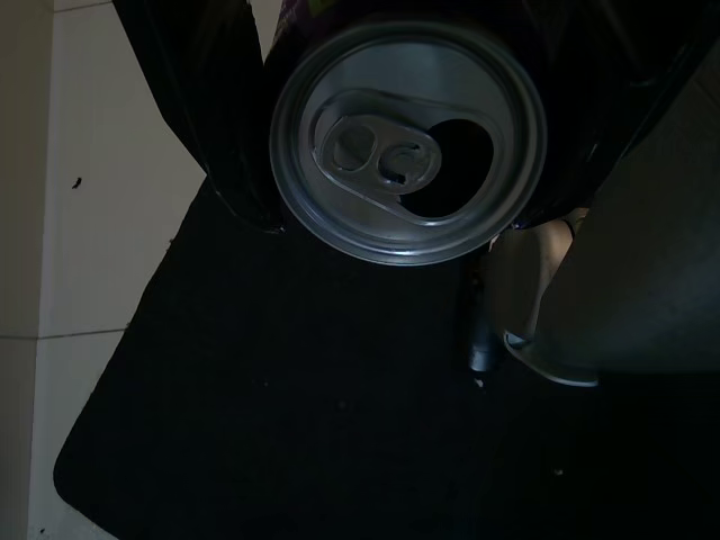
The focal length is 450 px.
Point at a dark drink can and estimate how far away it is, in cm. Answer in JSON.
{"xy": [408, 129], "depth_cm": 7.4}
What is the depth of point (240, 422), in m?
0.616
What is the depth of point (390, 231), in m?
0.092
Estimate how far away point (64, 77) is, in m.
0.773
